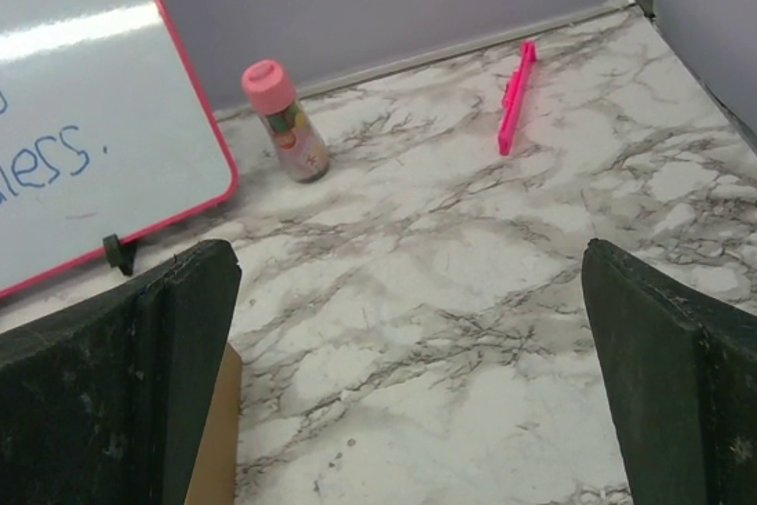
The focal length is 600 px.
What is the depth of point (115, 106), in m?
0.577
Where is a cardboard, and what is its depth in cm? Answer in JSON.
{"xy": [215, 467], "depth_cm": 39.1}
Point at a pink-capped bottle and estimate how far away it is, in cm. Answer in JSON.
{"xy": [268, 87], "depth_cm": 53.7}
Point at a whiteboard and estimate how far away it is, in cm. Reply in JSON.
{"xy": [32, 142], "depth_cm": 57.0}
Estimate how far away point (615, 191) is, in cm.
52.1
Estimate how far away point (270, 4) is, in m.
0.676
